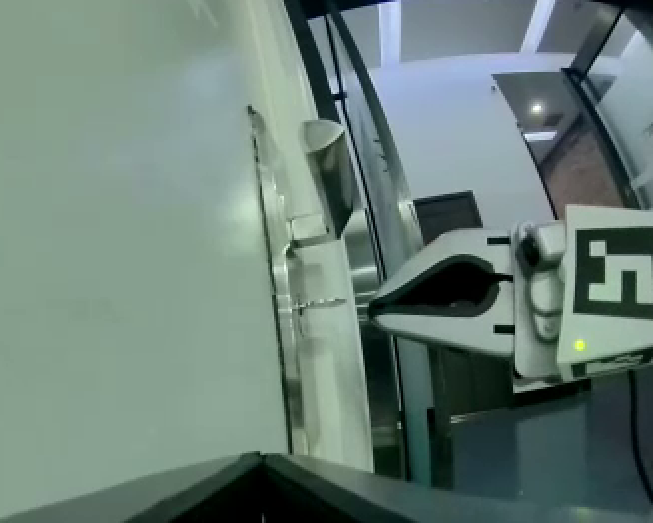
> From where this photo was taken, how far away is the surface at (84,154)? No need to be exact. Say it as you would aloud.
seven centimetres
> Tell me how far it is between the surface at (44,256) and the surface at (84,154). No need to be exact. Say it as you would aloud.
four centimetres
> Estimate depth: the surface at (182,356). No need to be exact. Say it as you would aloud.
ten centimetres
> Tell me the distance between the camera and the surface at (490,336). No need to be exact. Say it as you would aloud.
nineteen centimetres
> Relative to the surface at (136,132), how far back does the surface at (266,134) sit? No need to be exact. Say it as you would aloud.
twenty centimetres
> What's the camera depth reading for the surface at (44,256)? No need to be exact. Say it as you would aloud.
five centimetres
